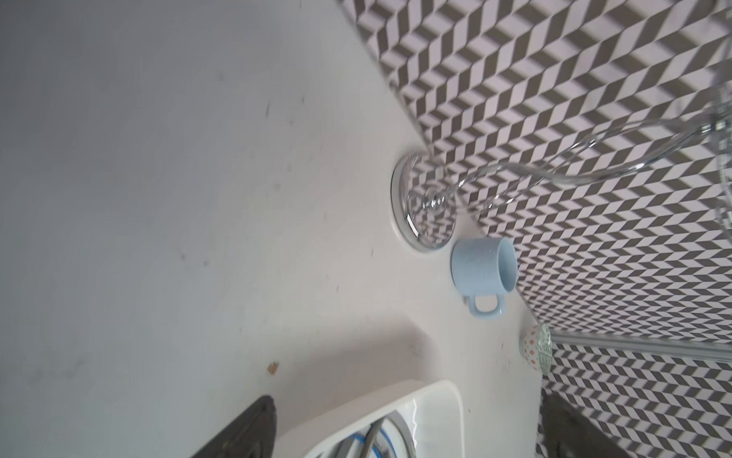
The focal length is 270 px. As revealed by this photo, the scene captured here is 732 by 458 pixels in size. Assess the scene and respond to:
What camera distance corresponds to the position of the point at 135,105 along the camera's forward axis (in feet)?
0.739

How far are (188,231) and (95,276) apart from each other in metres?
0.058

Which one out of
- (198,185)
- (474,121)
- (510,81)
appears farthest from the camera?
(474,121)

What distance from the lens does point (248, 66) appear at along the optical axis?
0.288 metres

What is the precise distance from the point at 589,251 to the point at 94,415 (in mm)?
712

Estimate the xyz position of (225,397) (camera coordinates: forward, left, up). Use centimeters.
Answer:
(23.1, 11.6, -13.3)

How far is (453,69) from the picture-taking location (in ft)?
1.245

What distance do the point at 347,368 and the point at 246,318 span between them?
0.431 feet

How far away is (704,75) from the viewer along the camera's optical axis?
263 millimetres

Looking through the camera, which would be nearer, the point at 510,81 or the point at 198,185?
the point at 198,185

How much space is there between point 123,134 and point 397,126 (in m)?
0.329

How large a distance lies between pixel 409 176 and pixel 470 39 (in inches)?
6.99

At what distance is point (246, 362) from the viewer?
0.245 m

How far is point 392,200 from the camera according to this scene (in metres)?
0.393

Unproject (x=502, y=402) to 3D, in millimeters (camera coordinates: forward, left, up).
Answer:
(566, -313, -371)

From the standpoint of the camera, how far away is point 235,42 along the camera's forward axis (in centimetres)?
28.3

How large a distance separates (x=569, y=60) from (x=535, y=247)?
35.8 cm

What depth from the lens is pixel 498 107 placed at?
39.1 centimetres

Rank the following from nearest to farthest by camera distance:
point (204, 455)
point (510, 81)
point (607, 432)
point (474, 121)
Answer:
point (204, 455) < point (510, 81) < point (474, 121) < point (607, 432)

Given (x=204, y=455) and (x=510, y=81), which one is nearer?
(x=204, y=455)

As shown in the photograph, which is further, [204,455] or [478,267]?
[478,267]

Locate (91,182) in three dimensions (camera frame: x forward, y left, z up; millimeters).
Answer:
(203, 180, 28)

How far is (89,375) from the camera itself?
0.188m
